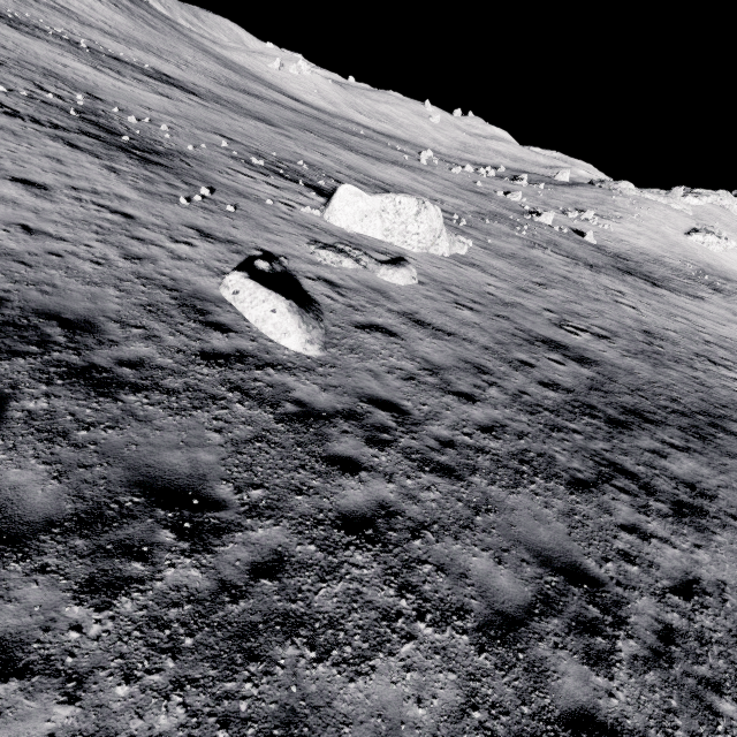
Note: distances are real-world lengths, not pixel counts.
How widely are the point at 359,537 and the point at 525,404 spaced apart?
643cm

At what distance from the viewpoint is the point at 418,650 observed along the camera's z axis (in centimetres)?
406

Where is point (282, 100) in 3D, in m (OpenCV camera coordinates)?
(-12.43, -38.80, 53.41)

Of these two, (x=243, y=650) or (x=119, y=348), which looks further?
(x=119, y=348)

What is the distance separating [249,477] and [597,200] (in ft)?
289

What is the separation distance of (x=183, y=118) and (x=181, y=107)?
340cm

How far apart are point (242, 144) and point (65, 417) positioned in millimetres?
23598

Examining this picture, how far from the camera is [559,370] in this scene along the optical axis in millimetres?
12375

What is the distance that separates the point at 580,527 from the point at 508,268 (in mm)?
18652

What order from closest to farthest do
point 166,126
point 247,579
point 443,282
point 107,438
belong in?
point 247,579 → point 107,438 → point 443,282 → point 166,126

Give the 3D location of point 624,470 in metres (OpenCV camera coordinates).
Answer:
(6.05, 2.41, 8.70)

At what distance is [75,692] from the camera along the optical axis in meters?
2.95

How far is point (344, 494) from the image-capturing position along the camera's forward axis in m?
5.42

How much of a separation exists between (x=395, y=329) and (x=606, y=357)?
10.3 metres

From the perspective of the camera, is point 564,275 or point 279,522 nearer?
point 279,522

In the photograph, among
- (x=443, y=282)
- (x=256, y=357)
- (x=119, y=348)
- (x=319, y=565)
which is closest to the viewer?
(x=319, y=565)

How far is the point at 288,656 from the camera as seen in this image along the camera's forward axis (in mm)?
3621

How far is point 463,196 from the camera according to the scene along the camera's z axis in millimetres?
40906

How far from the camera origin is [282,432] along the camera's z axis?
601 centimetres

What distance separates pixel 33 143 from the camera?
1205cm

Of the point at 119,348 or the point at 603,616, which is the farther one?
the point at 119,348

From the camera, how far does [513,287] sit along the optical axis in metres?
19.4

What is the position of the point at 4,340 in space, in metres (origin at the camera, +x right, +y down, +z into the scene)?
(-5.57, -0.43, 5.63)
